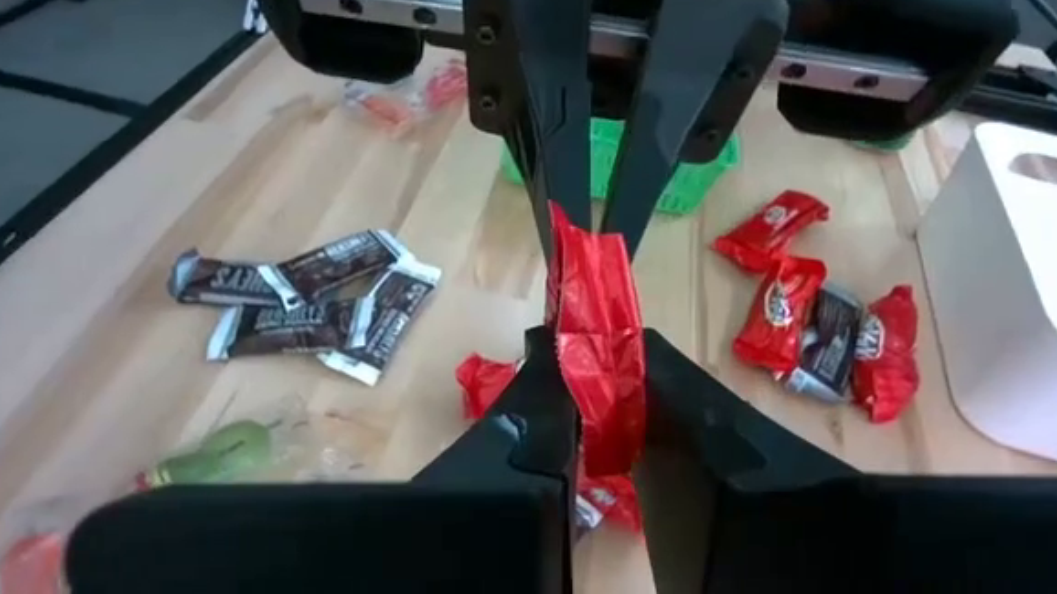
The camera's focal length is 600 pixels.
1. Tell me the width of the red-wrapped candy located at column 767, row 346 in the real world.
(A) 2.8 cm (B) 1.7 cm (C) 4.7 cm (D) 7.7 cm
(A)
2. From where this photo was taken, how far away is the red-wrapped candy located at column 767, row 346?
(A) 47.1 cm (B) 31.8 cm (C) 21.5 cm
(B)
